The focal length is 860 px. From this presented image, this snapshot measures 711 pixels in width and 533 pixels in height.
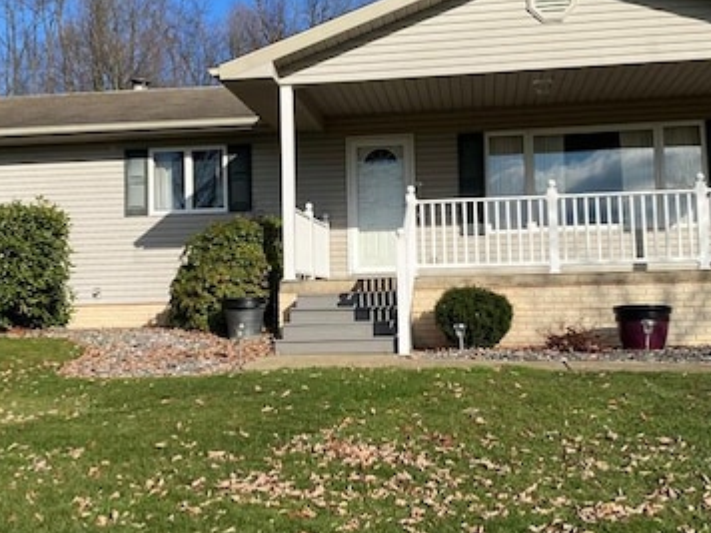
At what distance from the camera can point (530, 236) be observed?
11.4 m

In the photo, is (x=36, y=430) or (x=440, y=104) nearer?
(x=36, y=430)

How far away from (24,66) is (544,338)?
29.2 meters

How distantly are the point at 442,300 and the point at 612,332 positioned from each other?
210 cm

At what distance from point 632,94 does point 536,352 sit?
498 cm

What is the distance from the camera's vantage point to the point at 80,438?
6.17 meters

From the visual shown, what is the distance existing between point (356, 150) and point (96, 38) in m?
23.4

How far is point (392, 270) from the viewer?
13477 millimetres

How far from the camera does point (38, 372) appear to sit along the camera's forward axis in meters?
9.14

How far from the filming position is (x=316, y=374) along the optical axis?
26.7 feet

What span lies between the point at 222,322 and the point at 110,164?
393 cm

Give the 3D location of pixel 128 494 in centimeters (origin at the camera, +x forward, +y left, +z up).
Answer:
(497, 130, -130)

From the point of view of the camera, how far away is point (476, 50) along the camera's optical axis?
421 inches

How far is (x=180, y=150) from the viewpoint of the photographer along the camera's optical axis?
1391cm

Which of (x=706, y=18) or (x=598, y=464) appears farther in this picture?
(x=706, y=18)

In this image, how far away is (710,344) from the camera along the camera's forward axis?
10302 mm

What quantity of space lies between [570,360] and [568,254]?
366cm

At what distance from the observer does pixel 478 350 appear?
9866 millimetres

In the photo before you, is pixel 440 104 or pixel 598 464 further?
pixel 440 104

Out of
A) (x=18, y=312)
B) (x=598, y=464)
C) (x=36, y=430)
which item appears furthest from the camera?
(x=18, y=312)

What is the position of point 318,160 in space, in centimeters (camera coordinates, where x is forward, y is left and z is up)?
(1368, 59, 170)

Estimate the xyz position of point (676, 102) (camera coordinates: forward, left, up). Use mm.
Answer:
(12785, -4762, 2442)

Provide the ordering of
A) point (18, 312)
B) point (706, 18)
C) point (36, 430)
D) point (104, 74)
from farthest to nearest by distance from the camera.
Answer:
point (104, 74) > point (18, 312) > point (706, 18) > point (36, 430)
